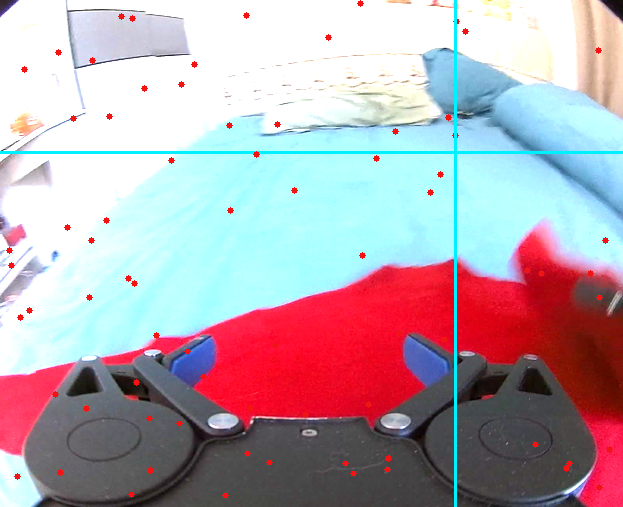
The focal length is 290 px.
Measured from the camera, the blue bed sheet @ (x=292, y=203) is 47.5 cm away.
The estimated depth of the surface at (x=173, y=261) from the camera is 37.8 cm.
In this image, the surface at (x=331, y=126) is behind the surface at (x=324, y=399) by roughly 72.9 cm.
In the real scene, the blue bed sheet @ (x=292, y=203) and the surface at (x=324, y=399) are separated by 34.0 cm, point to point.
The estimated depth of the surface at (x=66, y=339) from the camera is 26.7 cm.
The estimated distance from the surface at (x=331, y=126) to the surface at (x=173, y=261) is 75.3 cm.
